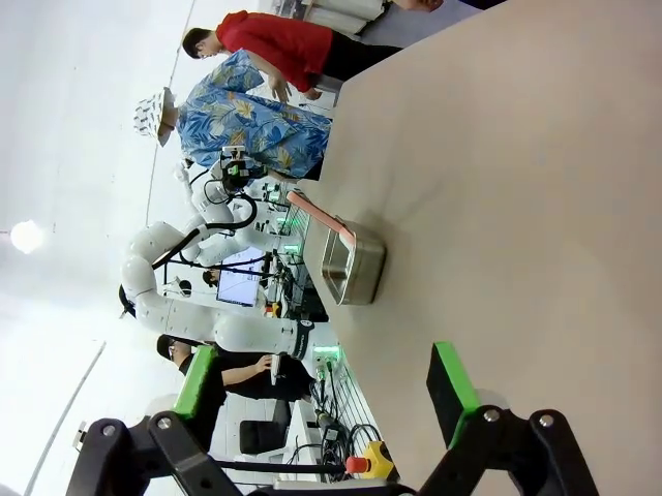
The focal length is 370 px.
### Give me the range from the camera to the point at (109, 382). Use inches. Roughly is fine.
about 122 inches

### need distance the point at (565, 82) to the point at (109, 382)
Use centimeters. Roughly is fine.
about 401 centimeters

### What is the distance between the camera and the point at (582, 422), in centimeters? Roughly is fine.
about 20 centimeters

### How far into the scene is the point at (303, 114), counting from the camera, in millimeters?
about 1719 millimeters

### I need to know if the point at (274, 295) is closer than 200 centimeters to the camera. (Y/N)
N

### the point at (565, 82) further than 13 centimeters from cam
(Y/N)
Y

